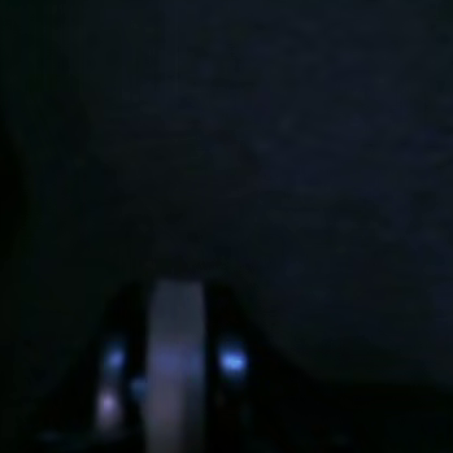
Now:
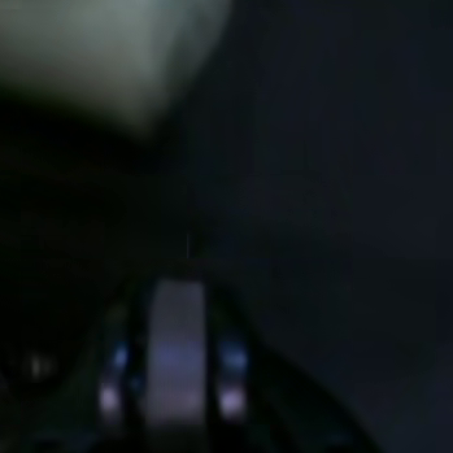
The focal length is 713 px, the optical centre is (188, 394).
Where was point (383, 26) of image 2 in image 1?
[404, 161]
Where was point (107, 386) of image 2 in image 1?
on the gripper
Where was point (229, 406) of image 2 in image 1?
on the gripper
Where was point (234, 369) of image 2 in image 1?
on the gripper
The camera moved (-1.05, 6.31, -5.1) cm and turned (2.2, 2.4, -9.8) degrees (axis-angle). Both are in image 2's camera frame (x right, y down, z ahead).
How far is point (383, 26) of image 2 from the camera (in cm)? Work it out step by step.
In image 1: (404, 161)
Lens distortion: small
Without the rotation = (404, 161) rotated by (-2.2, -2.4, 9.8) degrees = (403, 230)
Disparity in y = 230 - 26 = 204 px
Pixels from centre = 230 - 394 = -164 px
Depth = (focal length * move down - pixels from centre * move ahead) / disparity = (713 * 6.31 - (-164) * (-5.1)) / 204 = (4499.03 - 836.4) / 204 = 3662.63 / 204 = 18.0 cm
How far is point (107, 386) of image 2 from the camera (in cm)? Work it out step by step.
In image 1: it moves with the camera, so can't triangulate
Depth ~ 9.0 cm
